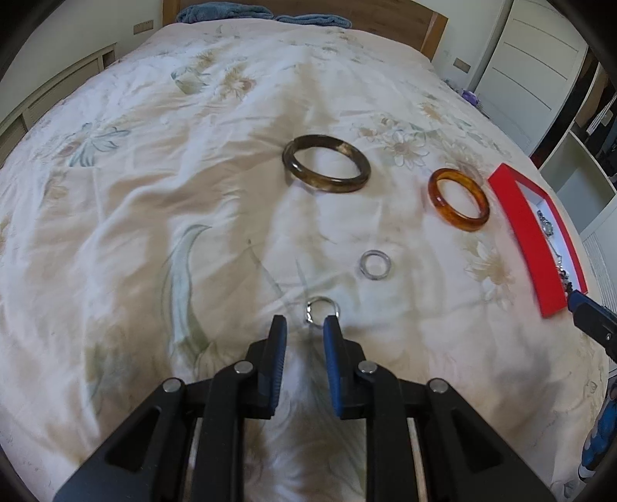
[request] the depth at the flowered bedspread near (154,193), in meters?
[reply] 0.13
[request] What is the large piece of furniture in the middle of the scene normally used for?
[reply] Sleeping or resting.
[request] Need depth of pixel (488,172) from the camera. Use meters.
[reply] 0.27
[request] Depth reading at pixel (216,88), in meters?
[reply] 0.25
[request] At what distance from the camera does pixel (388,150) appear, in meters?
[reply] 0.23
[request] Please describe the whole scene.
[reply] A bed with a pale floral cover and a wooden headboard fills most of the view, with several rings or bangles in different sizes and colours lying on it. An open red box with shiny jewellery-like items inside sits near the right edge of the bed. A dark two-fingered gripper reaches in from the bottom, with its tips near a small silvery ring.
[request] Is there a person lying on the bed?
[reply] No, nobody is lying on the bed.
